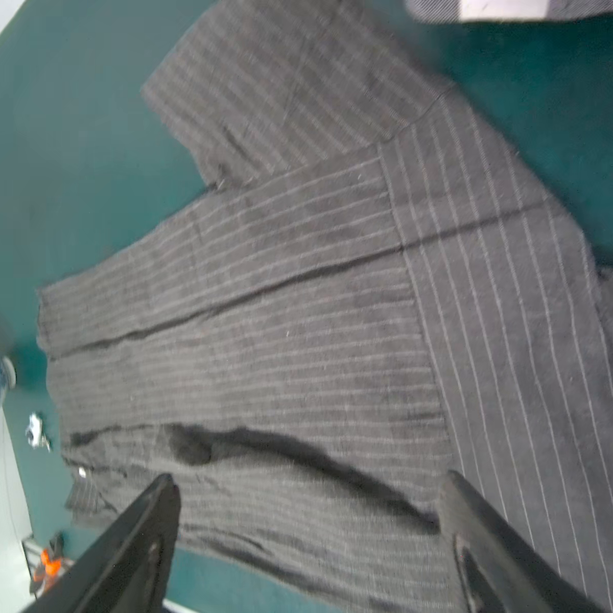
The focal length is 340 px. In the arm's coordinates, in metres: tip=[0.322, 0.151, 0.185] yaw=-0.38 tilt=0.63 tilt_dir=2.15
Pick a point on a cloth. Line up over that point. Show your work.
Cloth: at (368, 324)
Going straight down, the gripper lands at: (416, 348)
Gap right in the image ≈ -0.034 m
Gap up in the image ≈ 0.013 m
Image right, in the arm's axes = (cos(yaw), sin(yaw)) = (cos(-0.38), sin(-0.38)) = (0.929, -0.371)
Image up, in the arm's axes = (-sin(yaw), cos(yaw)) = (0.371, 0.929)
Move = gap right × image right + gap up × image up = -0.034 × (0.929, -0.371) + 0.013 × (0.371, 0.929) = (-0.027, 0.025) m
Target = tip + move = (0.322, 0.151) + (-0.027, 0.025) = (0.295, 0.176) m
Distance to move = √((-0.027)² + 0.025²) = 0.037 m
Lined up to begin with (within 0.02 m)? 0.037 ≥ 0.02, so no
